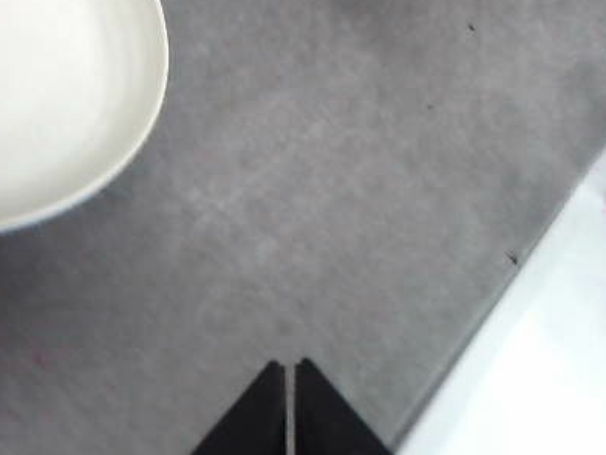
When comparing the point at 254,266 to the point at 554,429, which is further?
the point at 554,429

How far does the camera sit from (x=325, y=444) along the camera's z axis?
0.299 ft

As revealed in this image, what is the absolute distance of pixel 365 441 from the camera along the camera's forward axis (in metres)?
0.093

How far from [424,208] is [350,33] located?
0.115 metres

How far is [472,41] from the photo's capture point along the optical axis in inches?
18.68

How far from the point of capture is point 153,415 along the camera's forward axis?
12.05 inches

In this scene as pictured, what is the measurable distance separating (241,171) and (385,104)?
4.34 inches

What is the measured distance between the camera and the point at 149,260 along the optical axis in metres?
0.326

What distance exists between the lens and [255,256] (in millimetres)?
352

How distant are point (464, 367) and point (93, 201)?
0.710 feet

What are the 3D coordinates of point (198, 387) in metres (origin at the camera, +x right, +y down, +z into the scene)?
(-0.047, 0.073, 0.319)

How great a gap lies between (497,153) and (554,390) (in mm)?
149

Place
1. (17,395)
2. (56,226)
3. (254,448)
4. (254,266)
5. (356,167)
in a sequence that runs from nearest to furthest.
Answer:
(254,448)
(17,395)
(56,226)
(254,266)
(356,167)

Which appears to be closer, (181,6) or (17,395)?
(17,395)

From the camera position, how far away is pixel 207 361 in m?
0.325

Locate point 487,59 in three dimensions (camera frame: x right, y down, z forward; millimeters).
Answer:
(125, -114, 476)

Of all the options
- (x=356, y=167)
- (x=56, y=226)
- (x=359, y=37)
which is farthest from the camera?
(x=359, y=37)

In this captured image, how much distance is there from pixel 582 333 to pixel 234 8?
0.936 feet

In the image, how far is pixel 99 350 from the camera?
11.95 inches

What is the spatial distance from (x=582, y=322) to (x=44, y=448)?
1.049ft

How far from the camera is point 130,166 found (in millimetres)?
337

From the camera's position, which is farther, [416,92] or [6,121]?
[416,92]

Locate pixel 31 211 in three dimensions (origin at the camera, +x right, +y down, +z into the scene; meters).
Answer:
(-0.107, -0.006, 0.277)
